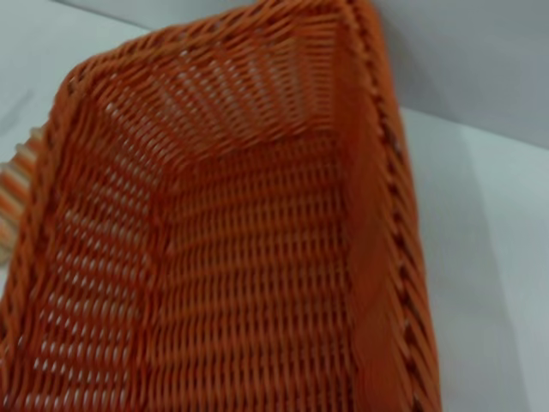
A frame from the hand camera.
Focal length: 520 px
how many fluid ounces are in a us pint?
16 us fluid ounces
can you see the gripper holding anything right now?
no, i can't see anything being held in this view.
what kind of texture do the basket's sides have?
a woven, wicker-like texture
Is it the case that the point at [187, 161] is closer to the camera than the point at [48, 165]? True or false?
False
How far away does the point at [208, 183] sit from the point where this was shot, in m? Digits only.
0.360
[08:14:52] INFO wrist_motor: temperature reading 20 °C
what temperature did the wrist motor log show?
the log showed 20 °C.
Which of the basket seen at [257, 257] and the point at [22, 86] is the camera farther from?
point at [22, 86]
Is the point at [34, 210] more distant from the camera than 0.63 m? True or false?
False
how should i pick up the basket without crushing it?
grip it gently by the rim and lift slowly so the sides don't bend.
